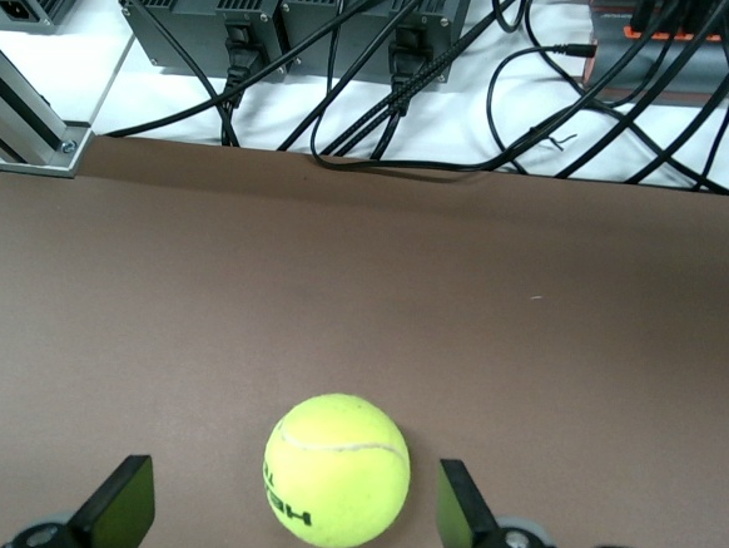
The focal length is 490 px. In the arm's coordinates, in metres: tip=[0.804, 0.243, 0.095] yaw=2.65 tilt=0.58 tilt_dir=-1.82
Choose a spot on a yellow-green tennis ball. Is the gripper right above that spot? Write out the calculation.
Yellow-green tennis ball: pixel (335, 454)
Spot straight below the gripper: (317, 478)
Gap right in the image ≈ 0.007 m
Gap up in the image ≈ 0.010 m
Image right, in the arm's axes = (cos(yaw), sin(yaw)) = (cos(2.65), sin(2.65)) = (-0.882, 0.472)
Image up, in the arm's axes = (-sin(yaw), cos(yaw)) = (-0.472, -0.882)
Move = gap right · image right + gap up · image up = 0.007 · (-0.882, 0.472) + 0.010 · (-0.472, -0.882) = (-0.011, -0.006) m
New position = tip + move = (0.804, 0.243) + (-0.011, -0.006) = (0.793, 0.237) m
Length of the move = √((-0.011)² + (-0.006)²) = 0.013 m
Lined up (within 0.02 m)? 0.013 < 0.02, so yes
